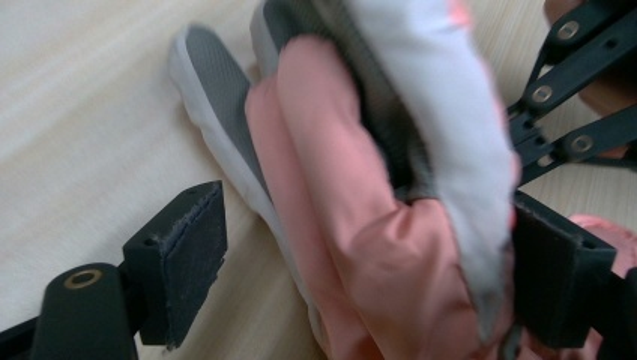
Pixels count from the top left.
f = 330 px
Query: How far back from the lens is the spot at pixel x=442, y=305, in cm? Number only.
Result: 6.9
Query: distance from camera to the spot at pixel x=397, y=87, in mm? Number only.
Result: 71
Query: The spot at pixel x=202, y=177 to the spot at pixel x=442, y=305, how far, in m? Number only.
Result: 0.101
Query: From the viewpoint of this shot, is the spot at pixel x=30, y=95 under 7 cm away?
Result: no
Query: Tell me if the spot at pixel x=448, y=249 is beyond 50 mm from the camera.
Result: yes
